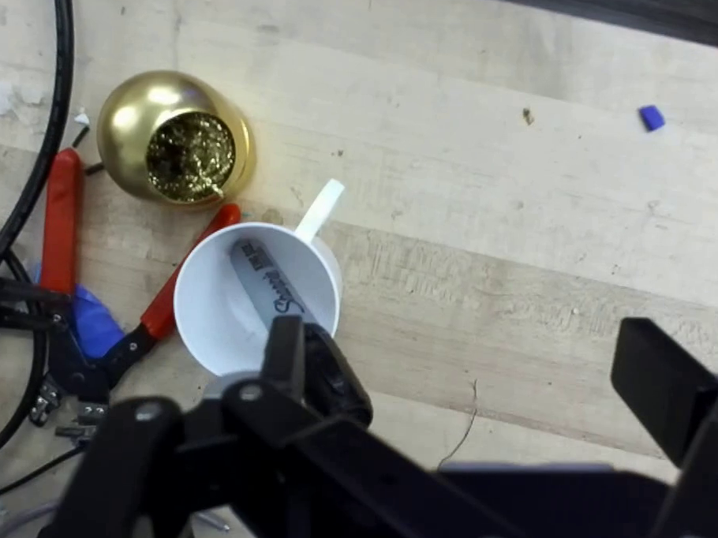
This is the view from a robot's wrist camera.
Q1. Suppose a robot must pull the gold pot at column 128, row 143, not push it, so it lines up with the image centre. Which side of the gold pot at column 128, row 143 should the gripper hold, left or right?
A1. Right.

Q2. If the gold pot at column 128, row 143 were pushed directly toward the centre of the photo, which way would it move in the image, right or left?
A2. Right.

